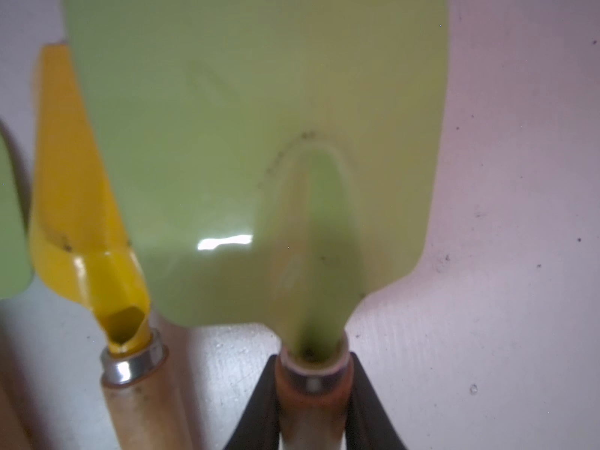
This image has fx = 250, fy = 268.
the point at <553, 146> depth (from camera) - 12.8 cm
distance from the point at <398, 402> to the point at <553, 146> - 15.3 cm
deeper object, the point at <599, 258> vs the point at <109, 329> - The point at <599, 258>
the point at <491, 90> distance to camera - 12.2 cm
